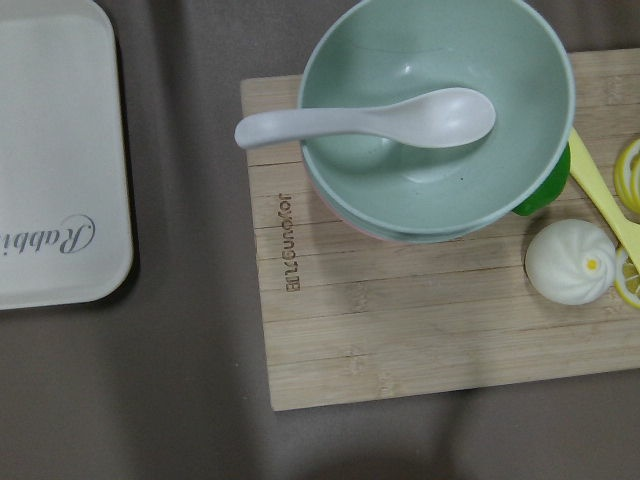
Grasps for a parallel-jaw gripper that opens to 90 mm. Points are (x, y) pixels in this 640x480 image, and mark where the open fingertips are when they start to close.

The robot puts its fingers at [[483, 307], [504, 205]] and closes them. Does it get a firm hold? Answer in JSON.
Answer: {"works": false, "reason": "misses"}

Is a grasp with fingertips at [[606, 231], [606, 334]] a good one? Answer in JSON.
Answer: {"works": false, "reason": "slips"}

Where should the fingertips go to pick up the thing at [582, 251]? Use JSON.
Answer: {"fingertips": [[556, 317], [563, 204]]}

